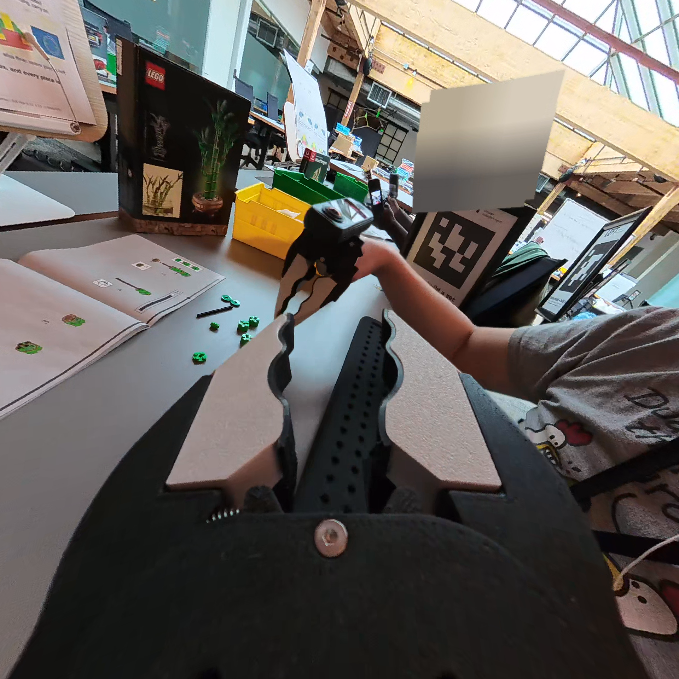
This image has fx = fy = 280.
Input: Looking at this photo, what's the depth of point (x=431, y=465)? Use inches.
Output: Point (x=431, y=465) sits about 2.6in away.
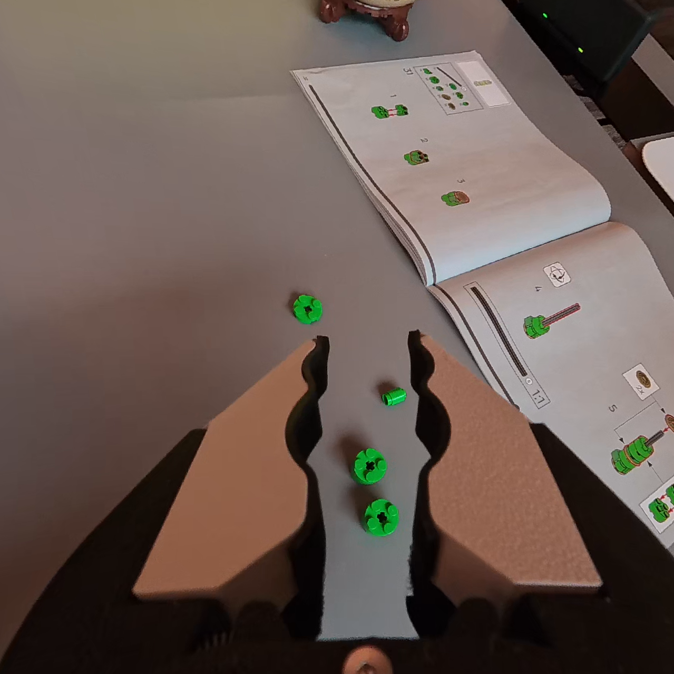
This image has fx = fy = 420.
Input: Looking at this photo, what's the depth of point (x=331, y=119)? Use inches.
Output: Point (x=331, y=119) sits about 12.5in away.
